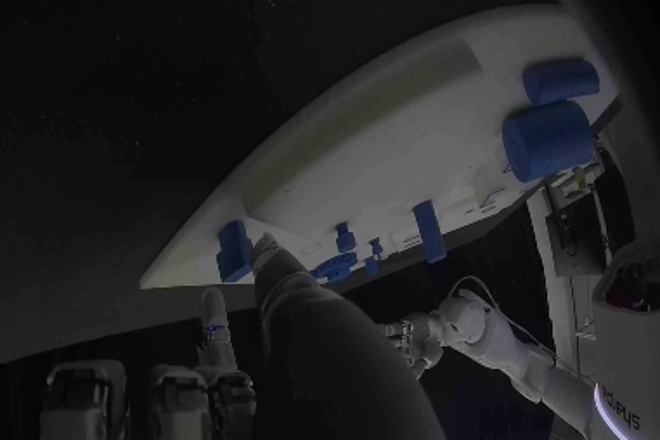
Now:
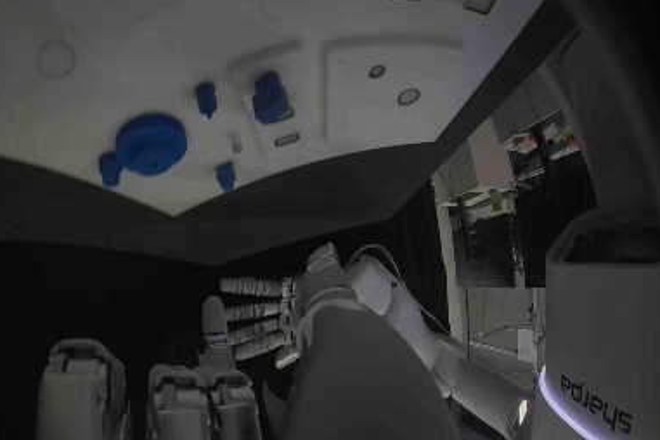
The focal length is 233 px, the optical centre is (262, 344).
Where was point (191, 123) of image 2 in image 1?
[361, 250]
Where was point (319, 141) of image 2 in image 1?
hidden
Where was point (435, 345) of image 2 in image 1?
[526, 356]
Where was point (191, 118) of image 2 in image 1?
[362, 248]
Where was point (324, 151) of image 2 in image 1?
hidden
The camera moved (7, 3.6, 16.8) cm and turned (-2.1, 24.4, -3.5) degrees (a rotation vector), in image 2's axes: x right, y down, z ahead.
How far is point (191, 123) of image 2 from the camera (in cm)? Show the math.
Same point in image 1: (361, 250)
Lens distortion: too large to triangulate
Depth ≈ 15.7 cm
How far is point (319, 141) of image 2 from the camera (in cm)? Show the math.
Same point in image 1: hidden, so can't triangulate
Depth ≈ 21.6 cm
